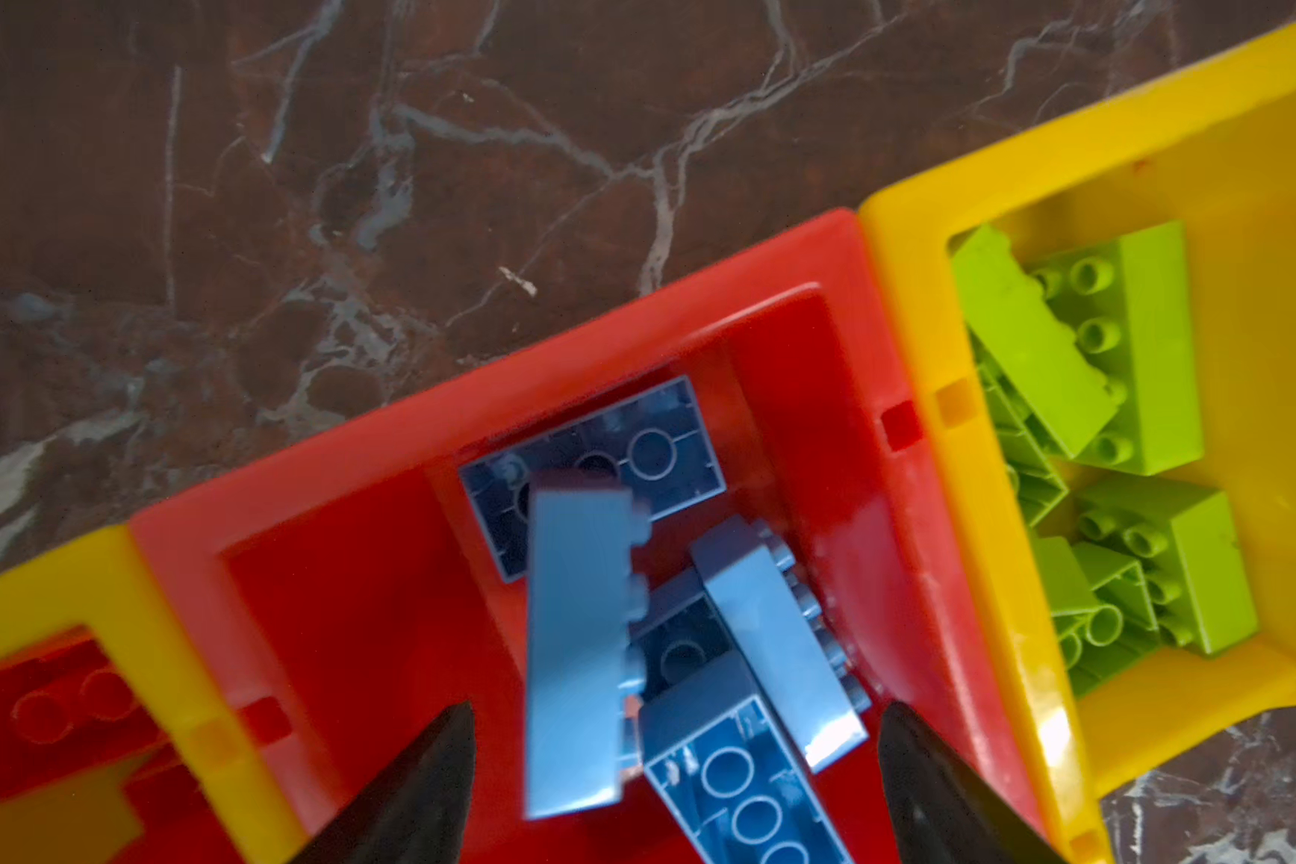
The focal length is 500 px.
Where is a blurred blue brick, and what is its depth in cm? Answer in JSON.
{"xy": [575, 644], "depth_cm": 10.7}
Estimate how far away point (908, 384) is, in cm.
8.5
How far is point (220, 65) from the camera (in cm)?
13.3
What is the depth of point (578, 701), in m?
0.108
